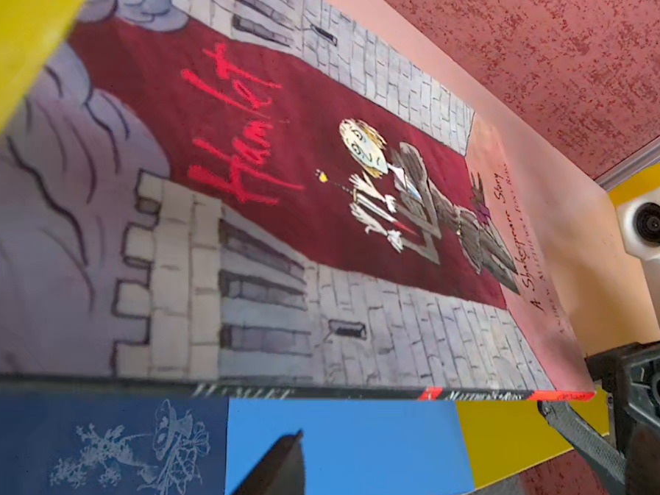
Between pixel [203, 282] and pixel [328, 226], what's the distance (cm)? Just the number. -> 4.1
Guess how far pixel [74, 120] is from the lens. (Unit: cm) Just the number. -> 10.4
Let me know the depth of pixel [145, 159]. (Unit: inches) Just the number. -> 4.4
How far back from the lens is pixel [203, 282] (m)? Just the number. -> 0.106
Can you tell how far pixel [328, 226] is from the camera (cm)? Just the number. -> 13.8
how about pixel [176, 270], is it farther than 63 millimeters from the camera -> Yep.
